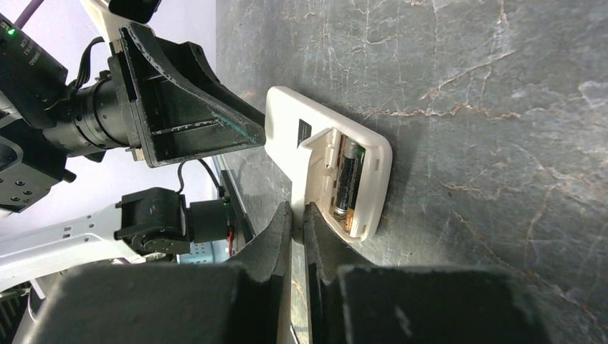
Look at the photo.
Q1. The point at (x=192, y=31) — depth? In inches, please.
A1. Approx. 24.0 in

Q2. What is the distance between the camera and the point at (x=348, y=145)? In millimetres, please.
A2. Approx. 148 mm

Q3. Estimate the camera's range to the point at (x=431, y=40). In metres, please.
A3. Approx. 0.113 m

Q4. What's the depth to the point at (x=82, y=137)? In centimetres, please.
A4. Approx. 26.0 cm

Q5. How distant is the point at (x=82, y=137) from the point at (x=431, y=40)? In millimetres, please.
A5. Approx. 277 mm

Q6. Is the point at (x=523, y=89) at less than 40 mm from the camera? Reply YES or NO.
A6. NO

